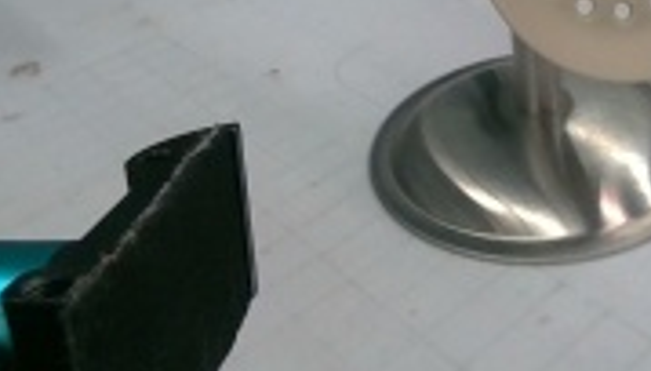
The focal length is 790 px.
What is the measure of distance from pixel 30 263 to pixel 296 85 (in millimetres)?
332

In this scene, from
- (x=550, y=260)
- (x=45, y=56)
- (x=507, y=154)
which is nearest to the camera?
(x=550, y=260)

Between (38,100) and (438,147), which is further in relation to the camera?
(38,100)

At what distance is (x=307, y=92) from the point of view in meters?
0.40

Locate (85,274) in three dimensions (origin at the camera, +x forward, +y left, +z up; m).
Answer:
(0.070, 0.019, -0.007)

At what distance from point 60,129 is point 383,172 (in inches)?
7.10

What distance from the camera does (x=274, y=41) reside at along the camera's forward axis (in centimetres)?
45.4

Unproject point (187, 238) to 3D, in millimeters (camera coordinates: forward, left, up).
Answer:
(87, 14, -5)

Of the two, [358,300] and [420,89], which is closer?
[358,300]

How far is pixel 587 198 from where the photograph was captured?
0.28 metres

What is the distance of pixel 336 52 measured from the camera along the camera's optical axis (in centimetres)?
42.8

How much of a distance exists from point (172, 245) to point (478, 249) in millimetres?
209

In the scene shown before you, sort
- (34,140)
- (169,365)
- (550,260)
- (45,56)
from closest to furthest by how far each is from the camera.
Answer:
1. (169,365)
2. (550,260)
3. (34,140)
4. (45,56)

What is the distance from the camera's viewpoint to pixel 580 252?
26.6 centimetres

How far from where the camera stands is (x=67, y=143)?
408mm

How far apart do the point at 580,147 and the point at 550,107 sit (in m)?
0.02

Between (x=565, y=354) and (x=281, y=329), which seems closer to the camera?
(x=565, y=354)

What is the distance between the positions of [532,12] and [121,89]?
25.8 cm

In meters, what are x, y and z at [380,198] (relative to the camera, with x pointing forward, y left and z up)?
(0.318, -0.023, -0.005)

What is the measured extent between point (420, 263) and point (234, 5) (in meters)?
0.28

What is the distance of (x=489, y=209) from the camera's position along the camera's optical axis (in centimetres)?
29.0

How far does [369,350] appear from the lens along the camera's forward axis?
10.15 inches

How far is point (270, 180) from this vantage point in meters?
0.35
